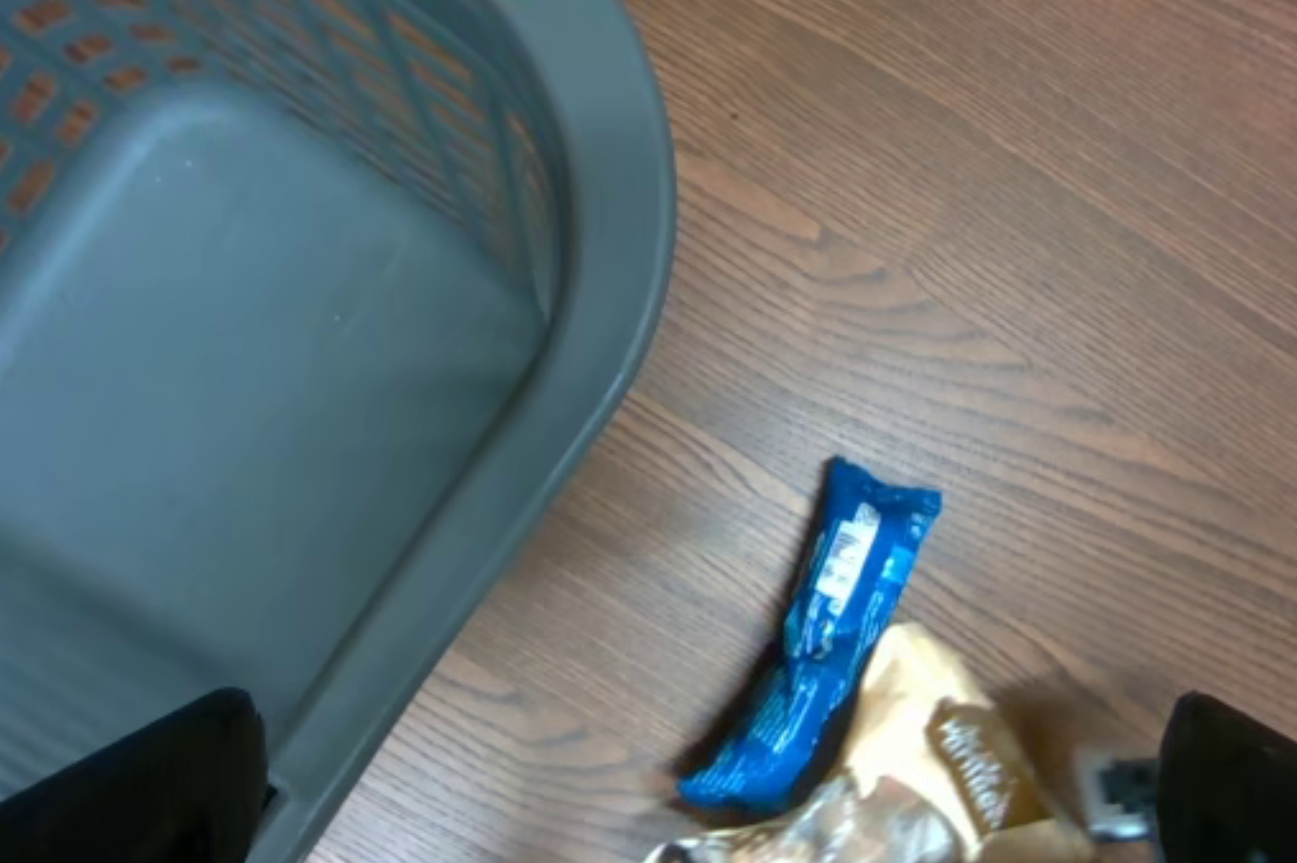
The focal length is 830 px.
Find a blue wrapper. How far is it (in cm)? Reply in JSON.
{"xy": [879, 517], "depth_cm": 41.7}
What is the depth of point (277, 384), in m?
0.404
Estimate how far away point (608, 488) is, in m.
0.428
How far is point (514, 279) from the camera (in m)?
0.398
